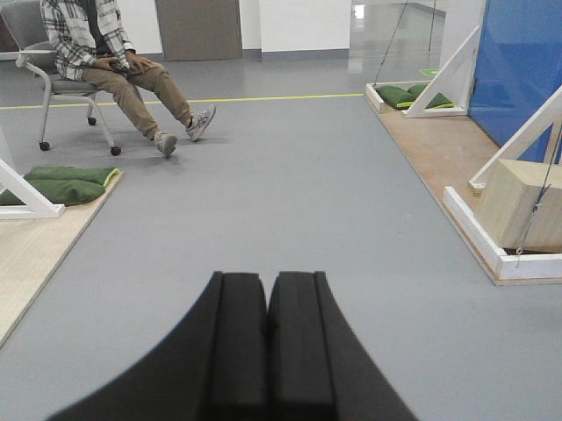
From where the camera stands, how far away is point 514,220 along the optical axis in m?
1.407

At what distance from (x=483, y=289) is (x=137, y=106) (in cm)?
189.0

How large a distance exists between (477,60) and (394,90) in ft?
2.054

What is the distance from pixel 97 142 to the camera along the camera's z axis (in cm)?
279.0

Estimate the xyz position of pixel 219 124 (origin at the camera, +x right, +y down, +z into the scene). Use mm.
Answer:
(-341, -473, 3022)

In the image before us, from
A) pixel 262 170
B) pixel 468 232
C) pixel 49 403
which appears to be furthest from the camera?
pixel 262 170

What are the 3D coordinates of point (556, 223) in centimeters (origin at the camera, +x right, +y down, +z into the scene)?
(92.7, 10.0, 140.4)

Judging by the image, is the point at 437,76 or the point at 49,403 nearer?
the point at 49,403

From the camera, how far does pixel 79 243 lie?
69.65 inches

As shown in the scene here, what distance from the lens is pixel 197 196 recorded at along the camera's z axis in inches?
82.52

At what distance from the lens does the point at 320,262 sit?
5.188 ft

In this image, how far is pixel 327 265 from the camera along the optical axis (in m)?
1.555

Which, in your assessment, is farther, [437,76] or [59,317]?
[437,76]

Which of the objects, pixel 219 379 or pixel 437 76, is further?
pixel 437 76

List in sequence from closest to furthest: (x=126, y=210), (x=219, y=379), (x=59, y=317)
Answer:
(x=219, y=379), (x=59, y=317), (x=126, y=210)

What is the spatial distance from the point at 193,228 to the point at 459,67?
2145 mm

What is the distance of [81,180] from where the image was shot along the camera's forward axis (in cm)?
212.3

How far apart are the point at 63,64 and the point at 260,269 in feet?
5.747

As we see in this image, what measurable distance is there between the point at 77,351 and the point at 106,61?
168.5 centimetres

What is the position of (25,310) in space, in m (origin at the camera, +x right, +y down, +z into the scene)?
(-0.787, 0.387, 1.429)

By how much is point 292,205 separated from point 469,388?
104.5 centimetres

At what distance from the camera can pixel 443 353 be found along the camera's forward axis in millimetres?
1194

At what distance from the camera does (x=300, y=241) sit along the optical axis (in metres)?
1.704
